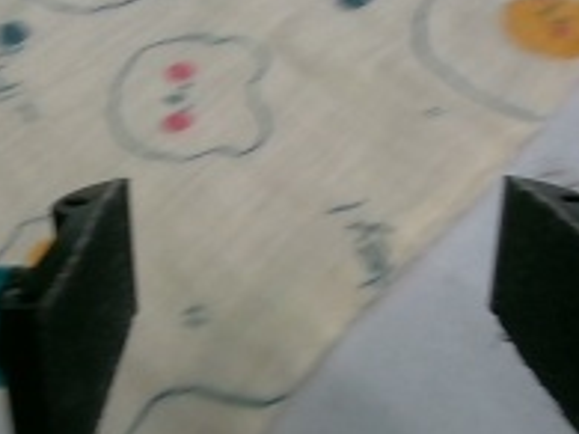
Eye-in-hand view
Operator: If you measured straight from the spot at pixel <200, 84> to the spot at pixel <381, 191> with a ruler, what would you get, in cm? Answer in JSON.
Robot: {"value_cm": 6.7}
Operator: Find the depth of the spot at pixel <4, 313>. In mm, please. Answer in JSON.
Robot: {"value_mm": 68}
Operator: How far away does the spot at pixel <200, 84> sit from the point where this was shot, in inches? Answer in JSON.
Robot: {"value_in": 7.9}
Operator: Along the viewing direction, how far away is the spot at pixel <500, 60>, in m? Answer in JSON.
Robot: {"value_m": 0.205}
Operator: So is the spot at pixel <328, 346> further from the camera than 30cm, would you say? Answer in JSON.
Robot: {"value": false}
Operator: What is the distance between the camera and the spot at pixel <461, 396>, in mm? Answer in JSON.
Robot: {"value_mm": 143}
